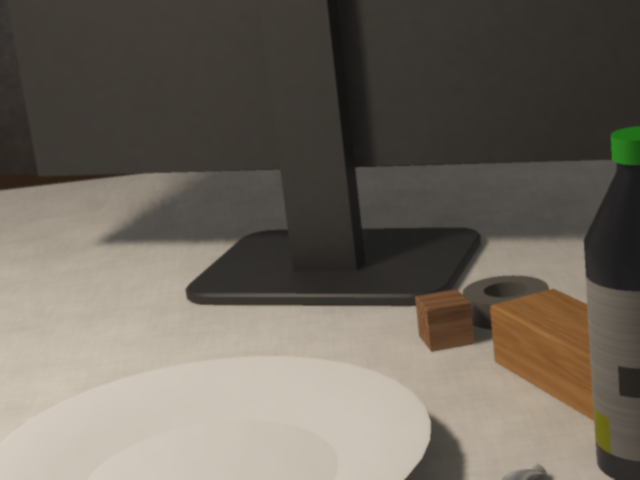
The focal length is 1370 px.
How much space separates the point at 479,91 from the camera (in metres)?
1.054

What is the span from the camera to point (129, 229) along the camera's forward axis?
1336mm

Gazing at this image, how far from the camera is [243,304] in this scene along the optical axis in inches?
42.72

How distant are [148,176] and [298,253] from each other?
1.518 ft

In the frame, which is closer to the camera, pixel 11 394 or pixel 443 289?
pixel 11 394

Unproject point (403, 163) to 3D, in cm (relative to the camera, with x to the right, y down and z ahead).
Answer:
(6.7, -6.1, 109.2)

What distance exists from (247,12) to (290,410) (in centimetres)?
37.0

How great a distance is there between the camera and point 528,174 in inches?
53.68

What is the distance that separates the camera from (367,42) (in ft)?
3.508

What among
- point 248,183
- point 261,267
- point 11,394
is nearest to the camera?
point 11,394

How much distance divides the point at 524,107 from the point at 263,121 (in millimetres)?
215

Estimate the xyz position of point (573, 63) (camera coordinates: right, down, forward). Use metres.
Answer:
(0.190, -0.132, 1.025)

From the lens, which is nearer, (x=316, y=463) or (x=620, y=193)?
(x=620, y=193)

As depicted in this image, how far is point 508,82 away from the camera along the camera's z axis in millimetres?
1044

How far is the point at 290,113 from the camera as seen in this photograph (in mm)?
1079

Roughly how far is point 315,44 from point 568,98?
19.7 centimetres

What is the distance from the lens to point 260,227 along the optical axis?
129.2cm

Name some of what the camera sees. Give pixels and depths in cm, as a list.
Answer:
- cube (444, 320): 94.5 cm
